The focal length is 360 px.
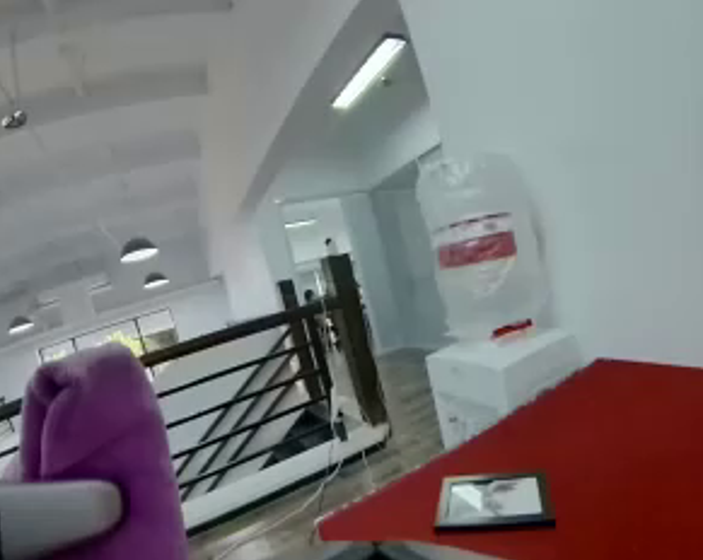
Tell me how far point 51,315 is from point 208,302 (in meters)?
2.638

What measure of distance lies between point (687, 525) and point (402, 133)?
4.917 m

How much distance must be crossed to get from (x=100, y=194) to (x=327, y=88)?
4.577 m

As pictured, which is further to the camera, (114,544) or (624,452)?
(624,452)

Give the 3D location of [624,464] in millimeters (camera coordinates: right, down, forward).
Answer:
(395, 247, 399)

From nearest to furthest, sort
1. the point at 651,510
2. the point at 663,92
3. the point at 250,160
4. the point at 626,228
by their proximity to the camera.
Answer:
the point at 651,510 → the point at 663,92 → the point at 626,228 → the point at 250,160

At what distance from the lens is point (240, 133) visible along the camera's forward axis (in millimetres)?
3270

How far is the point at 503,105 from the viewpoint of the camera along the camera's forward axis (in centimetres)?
97.9

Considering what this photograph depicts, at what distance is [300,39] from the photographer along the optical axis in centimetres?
191.6

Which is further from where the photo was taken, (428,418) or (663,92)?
(428,418)

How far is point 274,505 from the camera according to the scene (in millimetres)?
2009

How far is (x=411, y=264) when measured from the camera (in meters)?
5.234

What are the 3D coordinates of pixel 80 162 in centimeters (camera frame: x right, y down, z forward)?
(-364.6, -174.1, 443.7)

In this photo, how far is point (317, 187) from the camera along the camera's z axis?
4.945m

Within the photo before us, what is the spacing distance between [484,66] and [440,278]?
659 millimetres

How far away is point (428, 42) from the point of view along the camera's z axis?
1184 millimetres

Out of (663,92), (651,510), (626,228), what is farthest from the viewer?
(626,228)

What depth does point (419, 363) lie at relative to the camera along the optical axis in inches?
175.96

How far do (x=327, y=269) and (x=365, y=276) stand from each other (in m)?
3.235

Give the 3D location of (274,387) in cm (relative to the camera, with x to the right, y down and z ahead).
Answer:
(-55.3, 74.4, 246.6)

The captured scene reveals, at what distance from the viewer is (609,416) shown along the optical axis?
1.770 feet

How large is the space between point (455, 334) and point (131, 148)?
17.632 ft

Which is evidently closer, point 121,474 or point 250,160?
point 121,474
